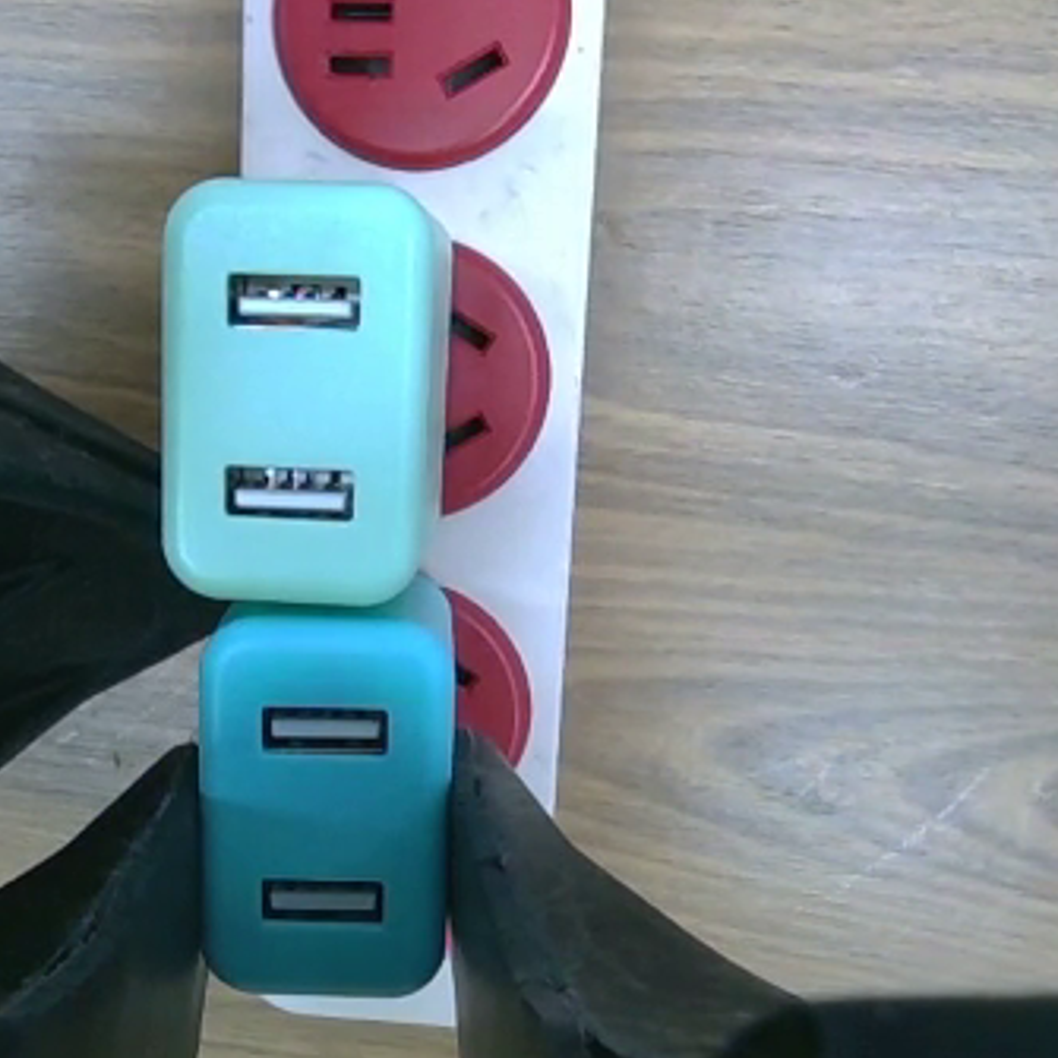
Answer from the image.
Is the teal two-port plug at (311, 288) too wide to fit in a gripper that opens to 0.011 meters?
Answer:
Yes.
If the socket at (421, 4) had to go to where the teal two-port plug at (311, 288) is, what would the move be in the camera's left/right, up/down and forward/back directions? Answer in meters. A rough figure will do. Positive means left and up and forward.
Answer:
[+0.01, -0.04, -0.03]
